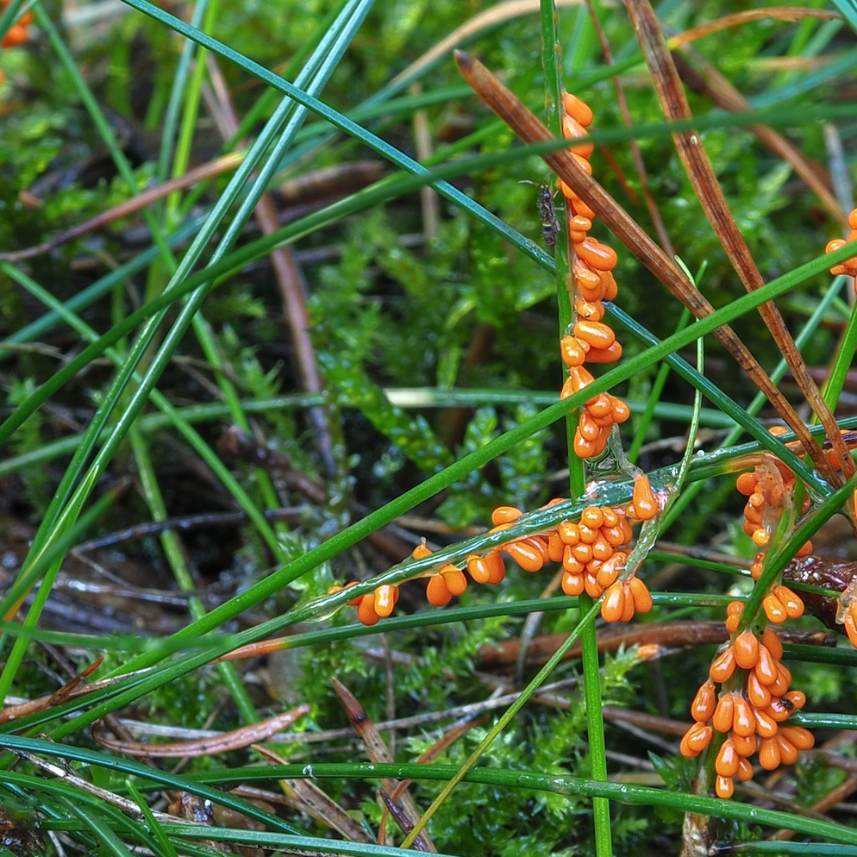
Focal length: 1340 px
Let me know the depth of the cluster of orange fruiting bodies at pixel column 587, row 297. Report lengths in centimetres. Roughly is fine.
9
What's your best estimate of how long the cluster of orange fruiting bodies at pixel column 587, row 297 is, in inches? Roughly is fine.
1
